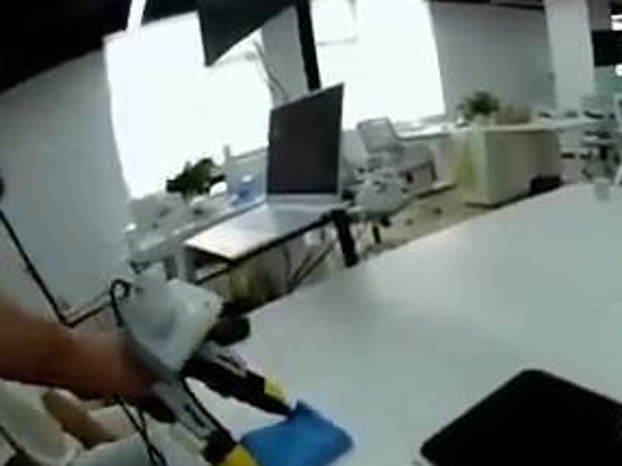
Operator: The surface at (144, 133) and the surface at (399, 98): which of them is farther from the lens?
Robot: The surface at (399, 98).
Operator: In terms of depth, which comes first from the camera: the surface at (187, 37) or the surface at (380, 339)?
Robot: The surface at (380, 339).
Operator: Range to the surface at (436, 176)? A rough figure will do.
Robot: About 468 cm.
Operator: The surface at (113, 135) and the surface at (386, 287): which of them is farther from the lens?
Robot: The surface at (113, 135).
